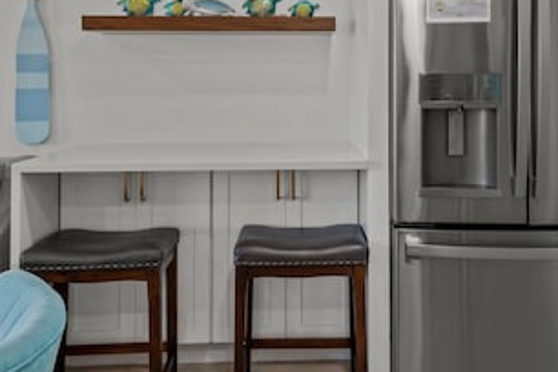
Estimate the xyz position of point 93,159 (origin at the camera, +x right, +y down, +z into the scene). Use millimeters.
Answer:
(-663, -98, 2902)

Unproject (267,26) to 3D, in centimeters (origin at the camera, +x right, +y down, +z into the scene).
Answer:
(-5, -67, 332)

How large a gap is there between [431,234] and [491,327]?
14.6 inches

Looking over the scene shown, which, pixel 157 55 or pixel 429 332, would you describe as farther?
pixel 157 55

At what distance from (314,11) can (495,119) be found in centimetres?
113

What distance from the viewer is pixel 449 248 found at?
2720 mm

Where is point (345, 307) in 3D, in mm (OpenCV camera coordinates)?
(289, 518, 3469)

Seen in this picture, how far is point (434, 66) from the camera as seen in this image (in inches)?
105

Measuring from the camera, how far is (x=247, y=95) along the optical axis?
3.53m

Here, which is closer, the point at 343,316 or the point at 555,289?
the point at 555,289

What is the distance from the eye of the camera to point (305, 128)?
140 inches

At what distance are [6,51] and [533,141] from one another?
2.27 metres

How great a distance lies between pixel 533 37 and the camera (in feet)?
8.61

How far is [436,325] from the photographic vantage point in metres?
2.75

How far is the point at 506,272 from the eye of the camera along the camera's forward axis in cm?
270

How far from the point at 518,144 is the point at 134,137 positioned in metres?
1.70

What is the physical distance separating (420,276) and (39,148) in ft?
5.81

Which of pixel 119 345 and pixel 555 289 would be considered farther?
pixel 119 345

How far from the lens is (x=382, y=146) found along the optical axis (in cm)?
283

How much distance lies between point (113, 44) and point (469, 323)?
6.30 feet

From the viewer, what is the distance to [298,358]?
3.55 meters
